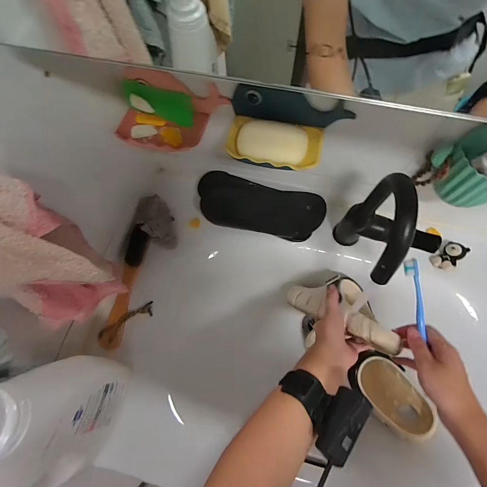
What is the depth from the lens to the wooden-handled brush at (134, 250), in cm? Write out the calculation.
Edges: (163, 200), (107, 350)
Actual size parallel to the image plane ~ 28.8 cm
Apparent size = sqrt((163 - 107)**2 + (350 - 200)**2) = 160 px
Focal length ~ 290 px
Depth = focal length * actual size / apparent size = 290 * 28.8 / 160 = 52.2 cm
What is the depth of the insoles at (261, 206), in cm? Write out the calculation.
Edges: (197, 188), (324, 219)
Actual size parallel to the image plane ~ 24.5 cm
Apparent size = sqrt((324 - 197)**2 + (219 - 188)**2) = 131 px
Depth = focal length * actual size / apparent size = 290 * 24.5 / 131 = 54.2 cm
